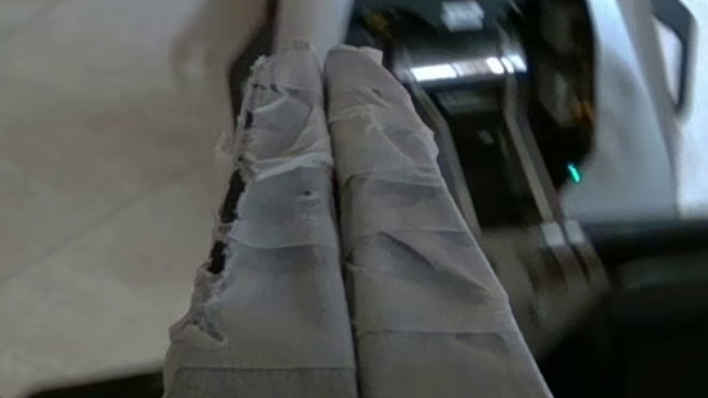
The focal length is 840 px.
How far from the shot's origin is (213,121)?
1.30 meters

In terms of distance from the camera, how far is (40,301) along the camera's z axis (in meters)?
1.43

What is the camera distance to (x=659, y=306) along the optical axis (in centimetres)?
45.0

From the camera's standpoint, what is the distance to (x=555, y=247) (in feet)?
1.69

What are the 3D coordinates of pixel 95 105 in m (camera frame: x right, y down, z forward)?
(-0.408, -0.146, 1.274)

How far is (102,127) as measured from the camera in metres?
1.29

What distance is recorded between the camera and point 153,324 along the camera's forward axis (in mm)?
1473

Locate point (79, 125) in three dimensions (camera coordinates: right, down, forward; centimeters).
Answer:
(-43.9, -11.7, 128.7)

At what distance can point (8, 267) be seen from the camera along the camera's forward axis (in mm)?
1396

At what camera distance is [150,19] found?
1219mm

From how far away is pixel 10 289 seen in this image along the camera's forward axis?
4.644 feet
